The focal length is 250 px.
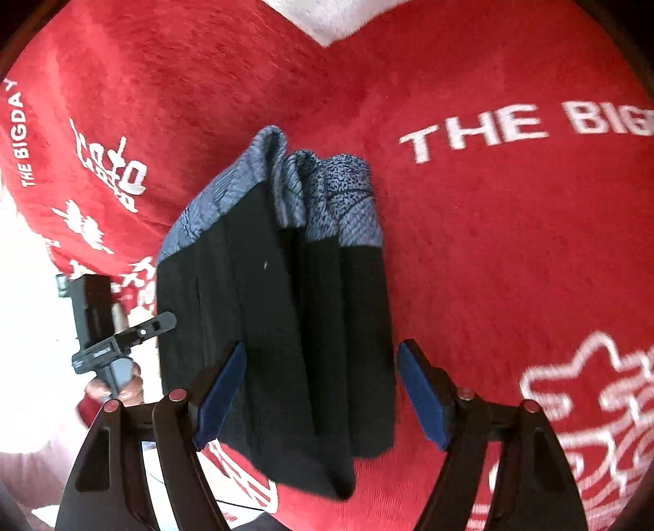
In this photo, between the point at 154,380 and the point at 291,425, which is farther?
the point at 154,380

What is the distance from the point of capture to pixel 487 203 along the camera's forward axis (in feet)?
0.336

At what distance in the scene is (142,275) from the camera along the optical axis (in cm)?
68.2

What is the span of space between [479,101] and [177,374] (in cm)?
33.8

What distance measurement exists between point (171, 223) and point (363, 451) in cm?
39.2

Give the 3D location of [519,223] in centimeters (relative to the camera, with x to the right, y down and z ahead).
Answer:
(9.5, -2.7, 9.1)

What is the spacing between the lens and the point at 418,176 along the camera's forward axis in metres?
0.130

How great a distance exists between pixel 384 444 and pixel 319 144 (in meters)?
0.213

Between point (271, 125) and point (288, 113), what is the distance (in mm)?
19

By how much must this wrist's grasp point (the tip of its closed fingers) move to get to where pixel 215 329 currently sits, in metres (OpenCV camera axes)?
(-0.065, -0.005, 0.012)

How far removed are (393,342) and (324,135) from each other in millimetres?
162

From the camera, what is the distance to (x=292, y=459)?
101 mm

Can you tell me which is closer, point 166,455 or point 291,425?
point 166,455

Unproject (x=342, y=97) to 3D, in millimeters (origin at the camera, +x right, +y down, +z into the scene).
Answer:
(16, -132, 148)

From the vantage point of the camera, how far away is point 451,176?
0.116m

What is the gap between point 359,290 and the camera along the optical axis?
11.2 centimetres

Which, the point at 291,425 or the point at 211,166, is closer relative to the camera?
the point at 291,425

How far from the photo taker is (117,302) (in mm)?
1190

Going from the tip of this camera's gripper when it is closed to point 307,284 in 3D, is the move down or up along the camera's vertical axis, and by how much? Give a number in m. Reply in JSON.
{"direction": "up", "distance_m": 0.034}

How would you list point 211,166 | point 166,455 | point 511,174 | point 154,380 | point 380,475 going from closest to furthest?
point 166,455
point 511,174
point 380,475
point 211,166
point 154,380

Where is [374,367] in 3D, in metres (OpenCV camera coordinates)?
(0.025, 0.041, 0.109)

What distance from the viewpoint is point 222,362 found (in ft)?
0.305

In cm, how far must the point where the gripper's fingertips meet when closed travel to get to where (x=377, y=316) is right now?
3.5

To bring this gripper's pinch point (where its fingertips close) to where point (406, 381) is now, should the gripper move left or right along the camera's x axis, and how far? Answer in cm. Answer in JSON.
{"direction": "right", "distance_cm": 3.6}

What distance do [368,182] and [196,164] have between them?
18.1 cm

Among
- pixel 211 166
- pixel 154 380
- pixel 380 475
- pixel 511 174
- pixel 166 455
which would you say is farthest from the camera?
pixel 154 380

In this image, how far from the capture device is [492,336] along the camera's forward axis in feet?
0.316
